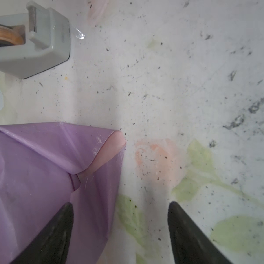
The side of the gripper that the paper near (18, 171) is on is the left.
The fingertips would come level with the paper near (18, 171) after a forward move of 1.3 in.
